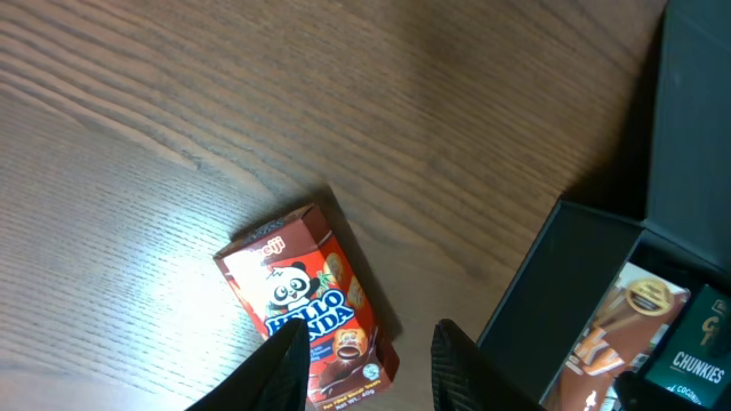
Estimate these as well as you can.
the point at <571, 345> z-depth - 235 mm
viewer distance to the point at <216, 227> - 269 mm
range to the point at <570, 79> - 281 mm
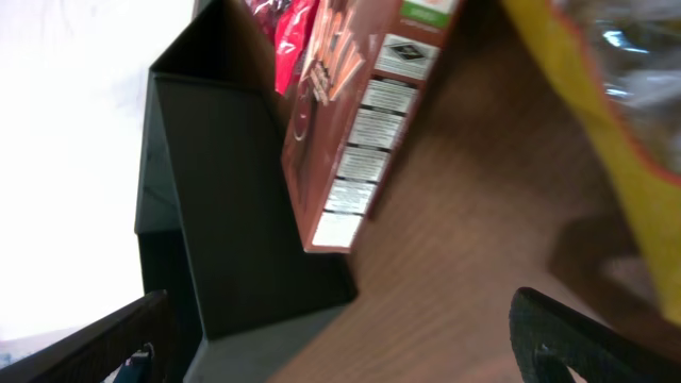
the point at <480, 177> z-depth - 123 mm
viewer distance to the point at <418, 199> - 147 mm
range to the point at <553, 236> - 104 mm
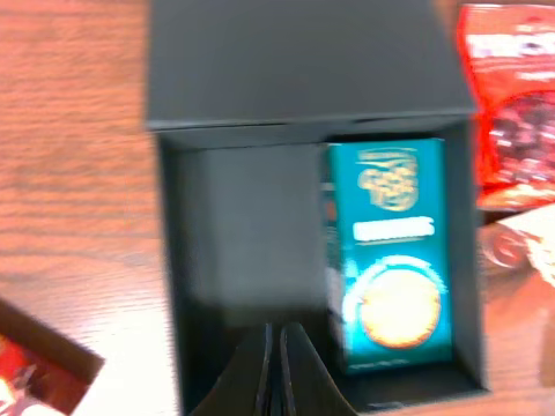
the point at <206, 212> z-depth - 288 mm
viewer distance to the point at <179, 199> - 282 mm
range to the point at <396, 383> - 254 mm
